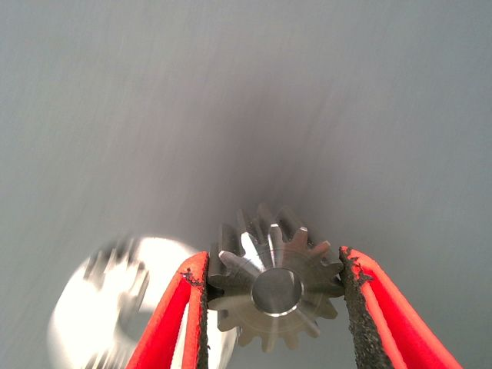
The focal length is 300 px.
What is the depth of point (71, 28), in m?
0.186
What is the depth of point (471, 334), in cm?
28.3
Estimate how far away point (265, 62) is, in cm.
20.5
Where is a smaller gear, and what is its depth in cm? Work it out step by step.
Position in the image: (274, 270)
Edges: (208, 279), (337, 276)
Apparent size = sqrt((337 - 208)^2 + (279 - 276)^2) = 129 px
Real size: about 3.8 cm
Distance from the camera = focal length * real size / apparent size = 300 * 3.8 / 129 = 8.8 cm
